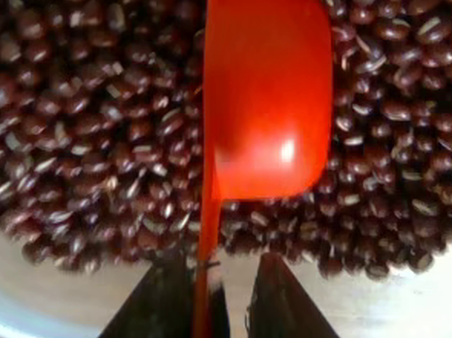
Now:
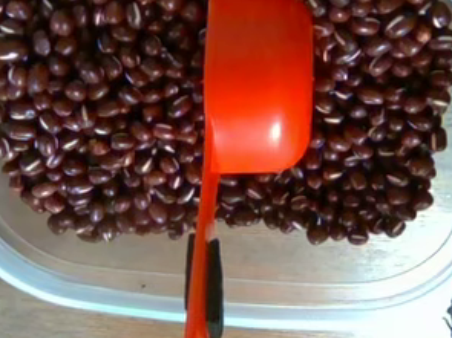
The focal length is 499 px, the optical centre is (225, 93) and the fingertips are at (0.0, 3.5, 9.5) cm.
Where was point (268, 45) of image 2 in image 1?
[279, 50]
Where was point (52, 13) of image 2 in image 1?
[21, 12]
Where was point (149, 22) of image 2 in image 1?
[134, 24]
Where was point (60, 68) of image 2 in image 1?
[30, 77]
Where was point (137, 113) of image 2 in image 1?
[121, 130]
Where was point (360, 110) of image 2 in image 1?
[384, 128]
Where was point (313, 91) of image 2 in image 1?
[331, 104]
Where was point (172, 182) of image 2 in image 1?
[163, 209]
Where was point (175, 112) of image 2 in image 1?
[165, 128]
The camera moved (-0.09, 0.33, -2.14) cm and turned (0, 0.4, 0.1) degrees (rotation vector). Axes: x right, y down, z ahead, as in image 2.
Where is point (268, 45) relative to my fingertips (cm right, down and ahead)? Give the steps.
Match in image 1: (279, 50)
Lens distortion: small
Without the rotation = (279, 50) rotated by (0, -0.4, -0.1) degrees = (275, 50)
Shift in x = 275 − 268 = 7 px, too small to triangulate
Depth by eye ≈ 13.0 cm
Right of the camera = (x − centre x) × depth ÷ focal length = (268 − 225) × 13.0 ÷ 499 = 1.1 cm
Down from the camera = (y − centre y) × depth ÷ focal length = (45 − 93) × 13.0 ÷ 499 = -1.3 cm
Offset = (right, down, depth) − fingertips = (1.1, -1.3, 13.0) − (0.0, 3.5, 9.5) = (1.1, -4.8, 3.5) cm
Between the fingers? no
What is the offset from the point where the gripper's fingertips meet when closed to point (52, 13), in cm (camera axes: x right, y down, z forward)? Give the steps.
Match in image 1: (21, 12)
Lens distortion: small
Without the rotation = (21, 12) rotated by (0, -0.4, -0.1) degrees = (17, 12)
Shift in x = 17 − 52 = -35 px
Pixels from centre = 17 − 225 = -208 px
Depth = (focal length × move right − pixels from centre × move ahead) ÷ shift = (499 × (-0.09) − (-208) × (-2.14)) ÷ (-35) = (-44.91 − 445.12) ÷ (-35) = -490.03 ÷ (-35) = 14.0 cm
Right of the camera = (x − centre x) × depth ÷ focal length = (52 − 225) × 14.0 ÷ 499 = -4.9 cm
Down from the camera = (y − centre y) × depth ÷ focal length = (13 − 93) × 14.0 ÷ 499 = -2.2 cm
Offset = (right, down, depth) − fingertips = (-4.9, -2.2, 14.0) − (0.0, 3.5, 9.5) = (-4.9, -5.7, 4.5) cm
Between the fingers? no
